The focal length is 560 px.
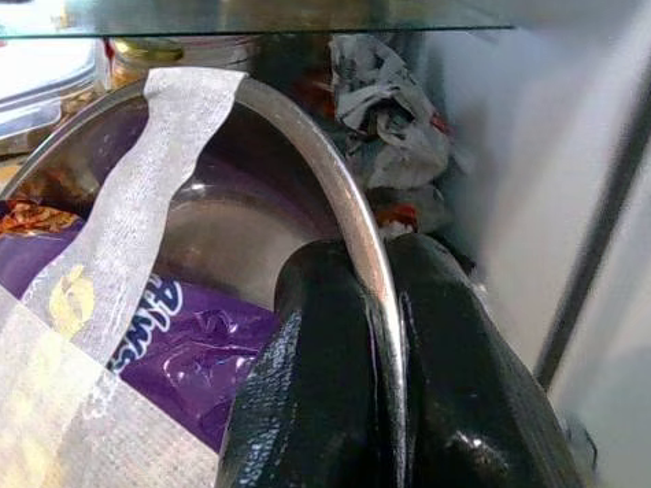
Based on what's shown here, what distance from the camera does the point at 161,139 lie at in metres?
0.13

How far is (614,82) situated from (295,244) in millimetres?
332

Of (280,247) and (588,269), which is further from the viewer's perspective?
(588,269)

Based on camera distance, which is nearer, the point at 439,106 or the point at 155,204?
the point at 155,204

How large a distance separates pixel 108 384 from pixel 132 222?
3.5 cm

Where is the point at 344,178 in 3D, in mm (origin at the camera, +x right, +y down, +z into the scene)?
(3, -11, 93)

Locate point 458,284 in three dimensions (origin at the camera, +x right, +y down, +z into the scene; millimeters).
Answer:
(18, 5, 76)

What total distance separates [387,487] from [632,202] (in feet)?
1.18

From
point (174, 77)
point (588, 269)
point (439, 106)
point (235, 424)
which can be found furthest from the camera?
point (439, 106)

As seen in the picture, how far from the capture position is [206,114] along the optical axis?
0.396 ft

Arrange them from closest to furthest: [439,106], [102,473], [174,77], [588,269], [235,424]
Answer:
[235,424] < [102,473] < [174,77] < [588,269] < [439,106]

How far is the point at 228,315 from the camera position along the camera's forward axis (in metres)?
0.12

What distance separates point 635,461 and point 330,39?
1.481 feet

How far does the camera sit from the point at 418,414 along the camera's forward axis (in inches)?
2.46

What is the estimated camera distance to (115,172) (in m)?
0.13

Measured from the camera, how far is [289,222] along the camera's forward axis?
0.448 ft

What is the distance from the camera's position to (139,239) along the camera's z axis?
0.393 feet

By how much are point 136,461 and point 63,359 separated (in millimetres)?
31

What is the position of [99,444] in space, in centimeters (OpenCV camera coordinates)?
(-4.3, 3.8, 10.5)

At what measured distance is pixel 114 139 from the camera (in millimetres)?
156

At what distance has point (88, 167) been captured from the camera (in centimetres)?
16.4

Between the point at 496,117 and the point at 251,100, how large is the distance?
42.6cm
